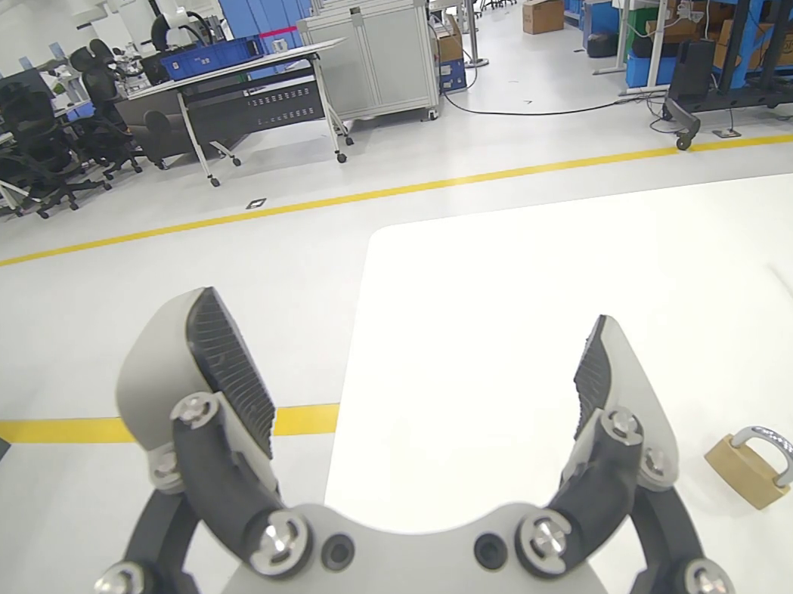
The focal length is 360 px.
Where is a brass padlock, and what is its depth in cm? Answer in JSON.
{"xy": [732, 459], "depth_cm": 22.9}
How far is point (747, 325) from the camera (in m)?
0.321
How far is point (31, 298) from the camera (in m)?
2.093
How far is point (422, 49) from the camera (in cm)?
273.7
